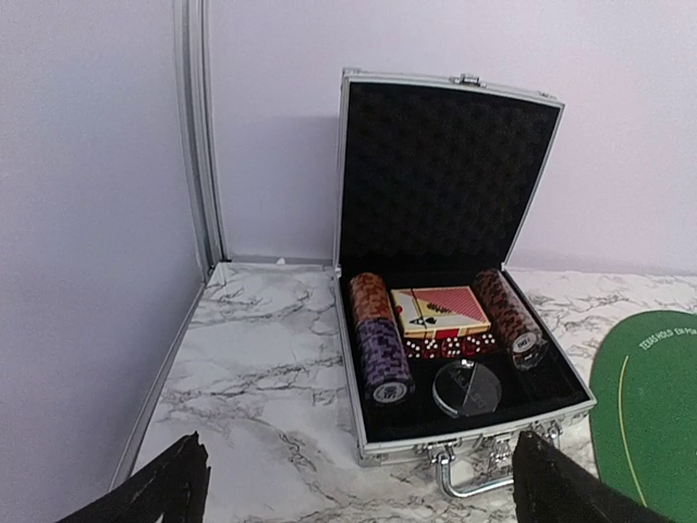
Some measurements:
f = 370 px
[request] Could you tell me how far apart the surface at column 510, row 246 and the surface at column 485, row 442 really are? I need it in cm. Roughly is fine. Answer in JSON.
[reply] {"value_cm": 23}
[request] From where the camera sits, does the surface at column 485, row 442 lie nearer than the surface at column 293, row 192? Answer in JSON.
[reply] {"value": true}
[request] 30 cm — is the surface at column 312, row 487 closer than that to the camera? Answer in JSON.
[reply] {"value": true}
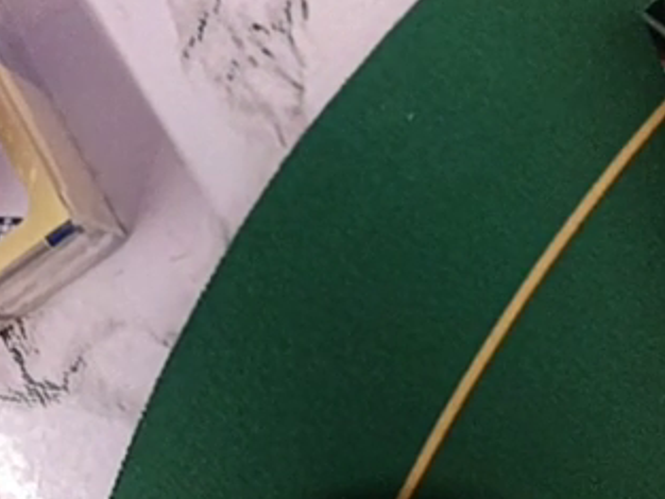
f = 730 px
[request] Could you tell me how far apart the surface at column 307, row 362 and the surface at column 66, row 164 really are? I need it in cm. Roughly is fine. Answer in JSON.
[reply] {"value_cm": 4}
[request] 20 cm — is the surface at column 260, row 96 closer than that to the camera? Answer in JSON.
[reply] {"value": true}
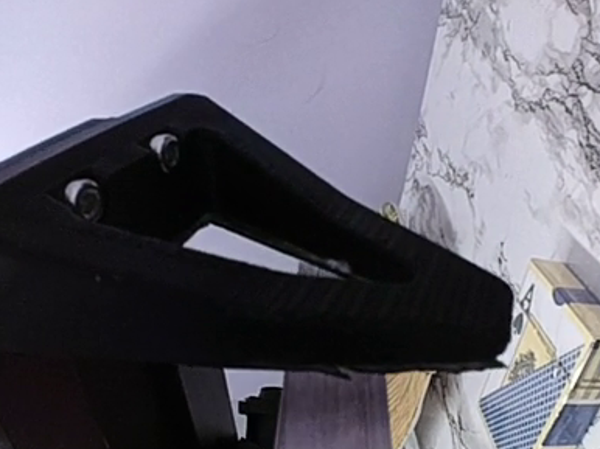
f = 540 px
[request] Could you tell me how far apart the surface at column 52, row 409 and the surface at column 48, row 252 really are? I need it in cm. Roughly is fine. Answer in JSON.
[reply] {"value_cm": 4}
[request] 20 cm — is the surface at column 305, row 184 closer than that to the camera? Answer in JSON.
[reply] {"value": true}
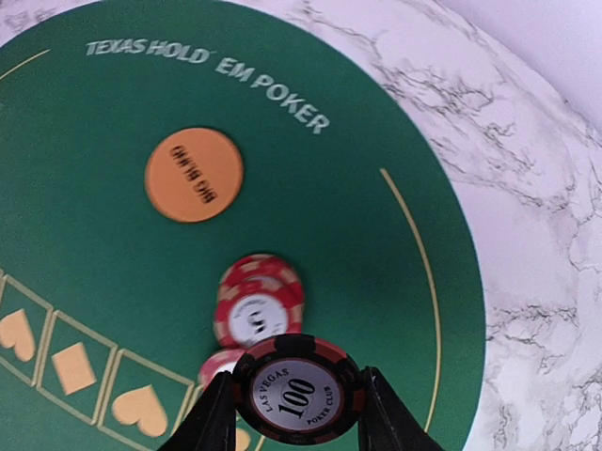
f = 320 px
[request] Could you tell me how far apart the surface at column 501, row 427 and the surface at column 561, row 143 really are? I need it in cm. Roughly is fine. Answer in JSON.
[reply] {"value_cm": 22}
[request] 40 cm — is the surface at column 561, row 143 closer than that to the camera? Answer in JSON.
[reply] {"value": true}
